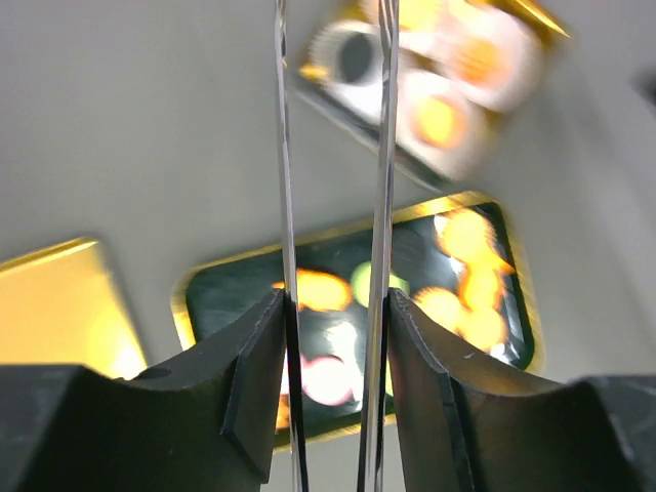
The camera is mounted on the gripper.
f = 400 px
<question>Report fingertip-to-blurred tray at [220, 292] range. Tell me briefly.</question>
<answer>Around 25.4 cm, I'd say.</answer>
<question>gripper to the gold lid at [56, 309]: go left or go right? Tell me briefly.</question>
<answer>Pretty sure it's left.</answer>
